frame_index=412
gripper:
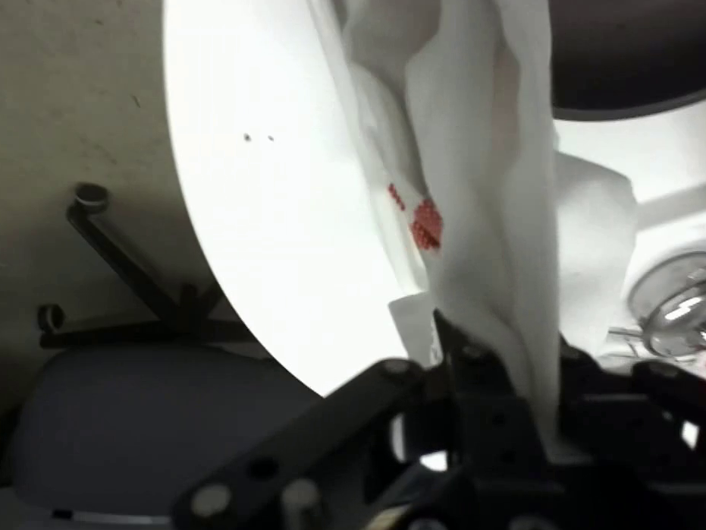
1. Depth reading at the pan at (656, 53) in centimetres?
I'd say 29.3 cm.
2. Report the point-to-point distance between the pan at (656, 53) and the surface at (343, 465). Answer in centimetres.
Straight line: 29.8 cm.
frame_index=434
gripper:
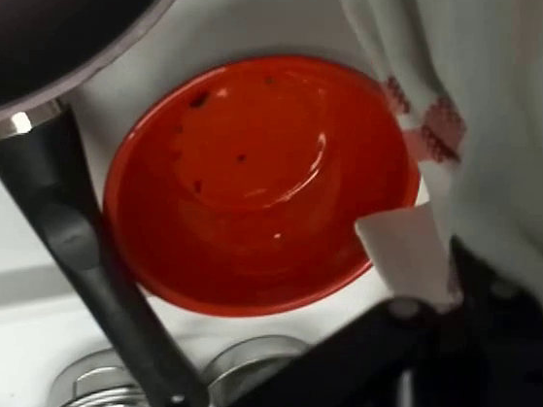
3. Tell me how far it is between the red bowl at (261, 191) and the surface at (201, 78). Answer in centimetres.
That's roughly 12.3 cm.
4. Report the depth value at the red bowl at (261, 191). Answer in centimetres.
Looks like 43.6 cm.
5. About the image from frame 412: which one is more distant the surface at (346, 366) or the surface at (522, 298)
The surface at (346, 366) is further.
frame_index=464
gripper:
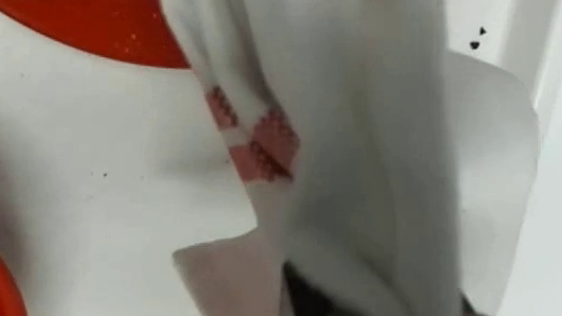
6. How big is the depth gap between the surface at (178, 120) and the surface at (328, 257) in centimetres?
Roughly 18.1 cm.
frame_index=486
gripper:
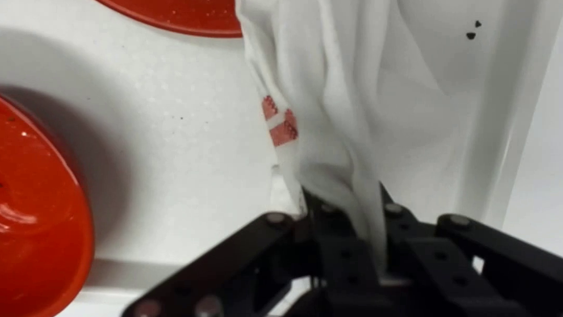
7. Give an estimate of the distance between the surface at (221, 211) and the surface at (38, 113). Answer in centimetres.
13.4 cm or so.
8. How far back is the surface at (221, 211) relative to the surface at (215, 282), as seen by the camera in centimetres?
The surface at (221, 211) is farther by 17.4 cm.
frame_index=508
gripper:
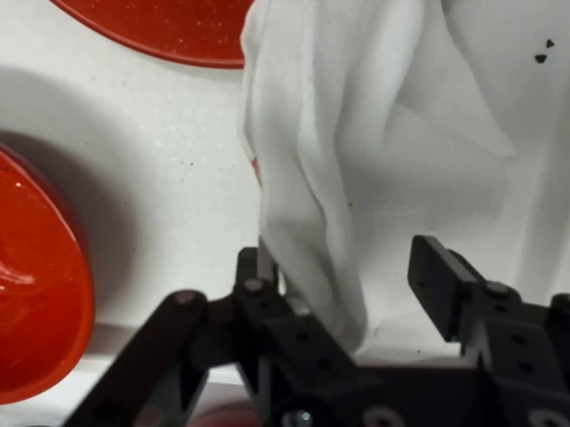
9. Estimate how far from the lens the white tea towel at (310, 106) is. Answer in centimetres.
That's 14.1 cm.
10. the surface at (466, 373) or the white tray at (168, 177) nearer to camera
The surface at (466, 373) sits closer.
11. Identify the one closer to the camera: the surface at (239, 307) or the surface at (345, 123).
Going with the surface at (239, 307).
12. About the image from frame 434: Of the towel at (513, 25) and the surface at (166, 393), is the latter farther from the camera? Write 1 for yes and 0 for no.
1
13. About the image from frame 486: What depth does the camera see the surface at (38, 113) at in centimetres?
Close to 24.0 cm.
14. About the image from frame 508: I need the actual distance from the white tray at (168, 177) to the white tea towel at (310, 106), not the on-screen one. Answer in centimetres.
Estimated: 12.6 cm.
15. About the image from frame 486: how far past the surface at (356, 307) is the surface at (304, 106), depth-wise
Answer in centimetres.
About 6.2 cm.
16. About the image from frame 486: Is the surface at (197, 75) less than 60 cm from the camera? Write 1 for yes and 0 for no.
1
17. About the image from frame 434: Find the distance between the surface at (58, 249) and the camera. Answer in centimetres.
Maybe 34.1 cm.
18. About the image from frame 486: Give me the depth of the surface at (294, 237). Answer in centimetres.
It's 12.1 cm away.
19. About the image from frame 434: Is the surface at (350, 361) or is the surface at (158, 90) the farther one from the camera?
It's the surface at (158, 90).
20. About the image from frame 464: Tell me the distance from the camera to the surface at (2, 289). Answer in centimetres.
The surface at (2, 289) sits about 26.1 cm away.
